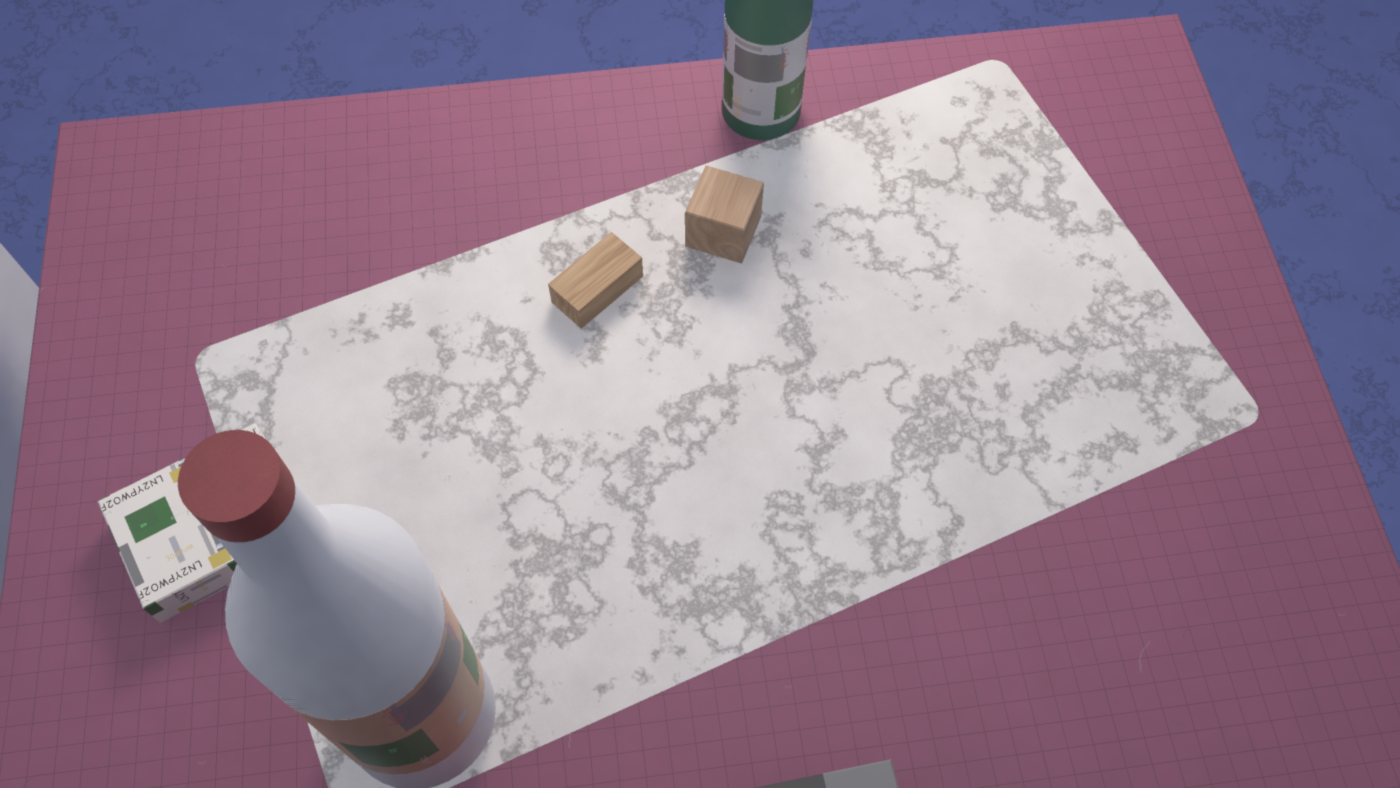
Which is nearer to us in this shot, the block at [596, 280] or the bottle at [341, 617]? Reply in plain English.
The bottle is nearer.
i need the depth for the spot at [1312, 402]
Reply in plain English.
Approximately 731 mm.
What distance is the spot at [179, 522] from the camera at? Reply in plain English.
667 mm or so.
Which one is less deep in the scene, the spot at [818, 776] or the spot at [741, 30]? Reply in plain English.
The spot at [818, 776] is closer to the camera.
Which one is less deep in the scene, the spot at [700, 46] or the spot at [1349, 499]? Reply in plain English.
The spot at [1349, 499], by the look of it.
